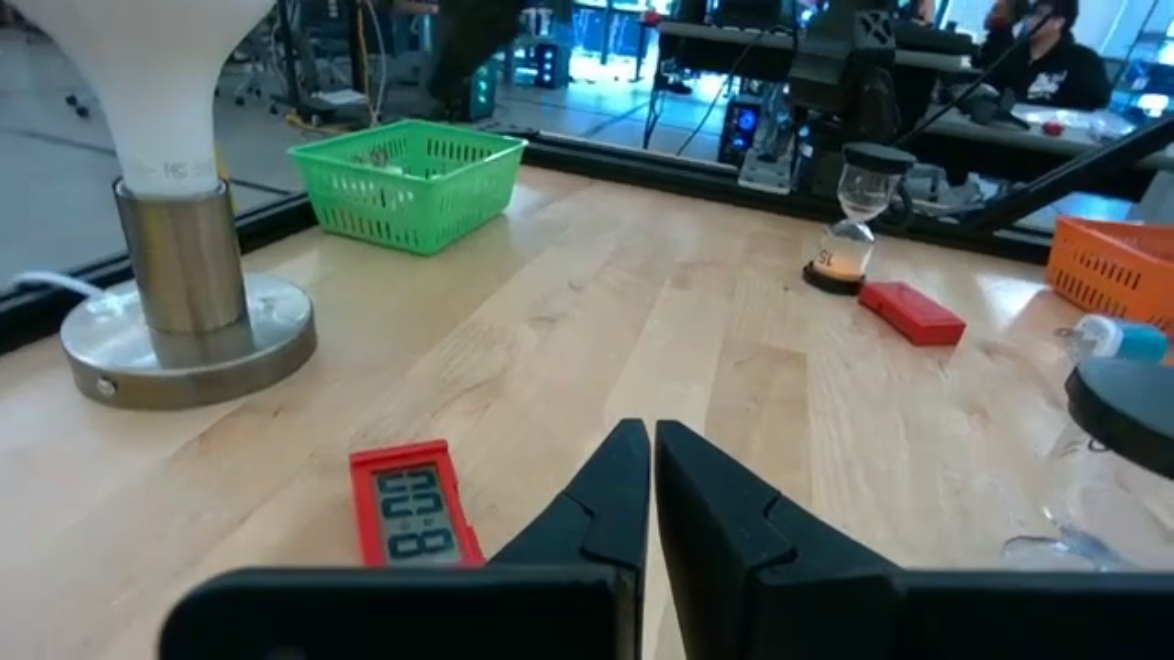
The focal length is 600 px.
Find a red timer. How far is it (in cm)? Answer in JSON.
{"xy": [417, 532], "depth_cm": 18.6}
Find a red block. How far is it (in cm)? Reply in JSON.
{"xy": [914, 314], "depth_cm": 37.0}
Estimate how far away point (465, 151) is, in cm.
50.2
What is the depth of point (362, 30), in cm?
370.6
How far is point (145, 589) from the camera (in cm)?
17.1
